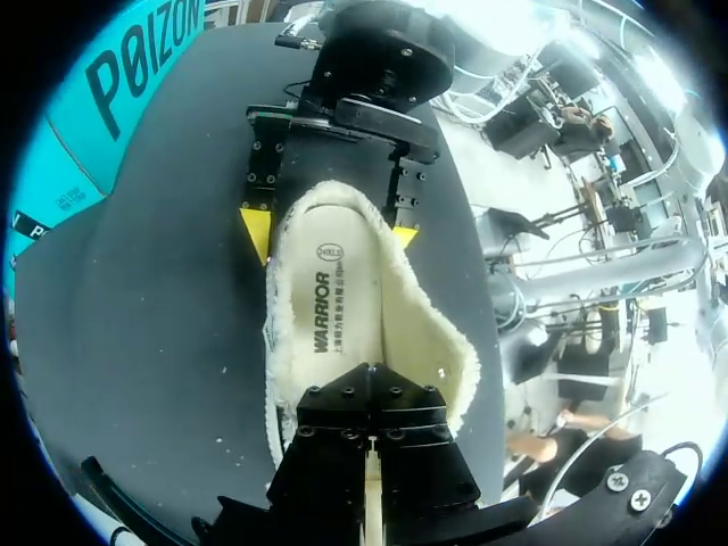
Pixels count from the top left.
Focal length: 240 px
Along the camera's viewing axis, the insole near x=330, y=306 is 14.9 centimeters out.
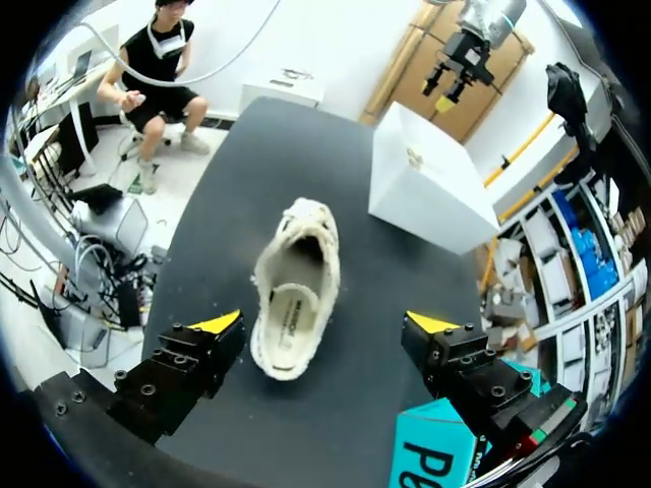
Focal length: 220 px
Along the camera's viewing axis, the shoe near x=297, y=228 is 26.5 centimeters out.
